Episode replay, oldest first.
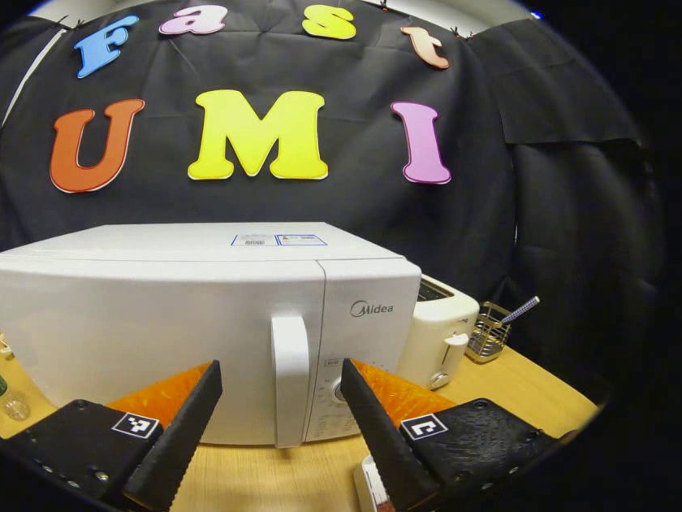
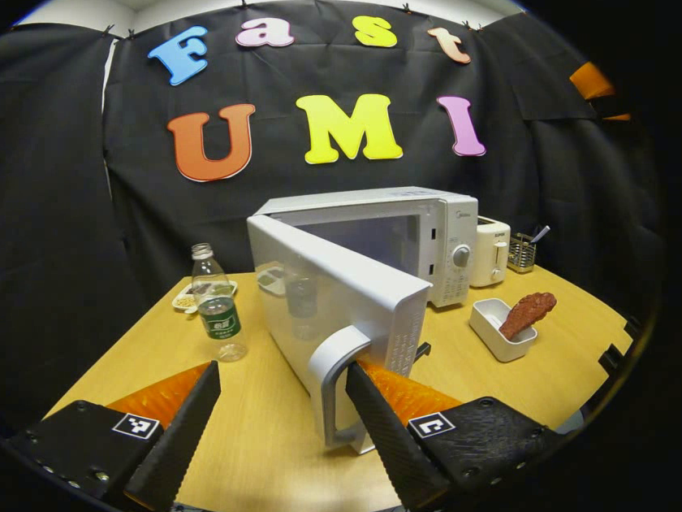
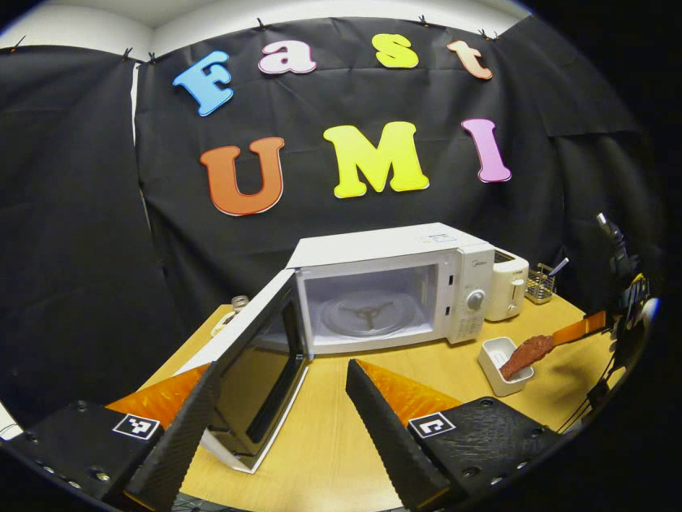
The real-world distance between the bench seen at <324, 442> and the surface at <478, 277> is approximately 41.9cm.
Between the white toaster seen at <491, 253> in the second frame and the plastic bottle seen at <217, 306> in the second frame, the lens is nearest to the plastic bottle.
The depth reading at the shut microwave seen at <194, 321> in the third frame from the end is 13.5cm.
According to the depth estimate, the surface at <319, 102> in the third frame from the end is 58.4cm from the camera.
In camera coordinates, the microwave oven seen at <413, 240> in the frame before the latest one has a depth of 49.6cm.
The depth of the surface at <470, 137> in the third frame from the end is 71.2cm.
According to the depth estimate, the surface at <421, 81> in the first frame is 63.0cm from the camera.
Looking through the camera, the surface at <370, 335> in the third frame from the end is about 18.0cm away.
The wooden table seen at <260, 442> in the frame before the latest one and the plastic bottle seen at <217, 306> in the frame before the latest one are 22.9cm apart.
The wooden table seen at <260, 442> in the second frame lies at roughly 22.0cm from the camera.
